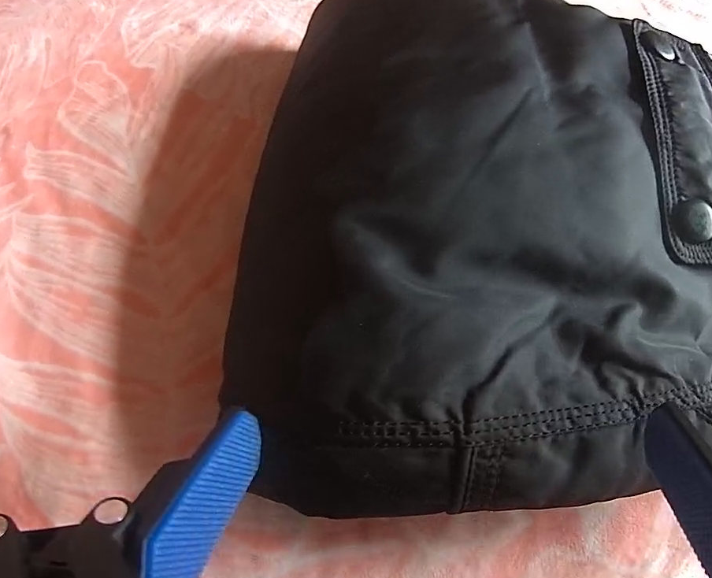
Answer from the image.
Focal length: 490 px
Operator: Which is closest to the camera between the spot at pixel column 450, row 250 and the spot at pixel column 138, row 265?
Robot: spot at pixel column 450, row 250
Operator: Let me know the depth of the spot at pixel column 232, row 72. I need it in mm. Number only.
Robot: 271
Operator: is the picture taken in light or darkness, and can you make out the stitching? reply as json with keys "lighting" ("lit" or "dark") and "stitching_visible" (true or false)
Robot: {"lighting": "lit", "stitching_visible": true}
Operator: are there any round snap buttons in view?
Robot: yes, on the right side
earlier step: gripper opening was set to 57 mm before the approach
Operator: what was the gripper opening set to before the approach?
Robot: 57 mm
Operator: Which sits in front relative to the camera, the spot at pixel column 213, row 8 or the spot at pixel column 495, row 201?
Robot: spot at pixel column 495, row 201
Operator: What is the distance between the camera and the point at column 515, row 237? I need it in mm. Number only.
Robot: 139
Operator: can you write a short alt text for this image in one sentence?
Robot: a gripper with blue-sided fingers reaches around a black stitched garment lying on a pink patterned cloth.
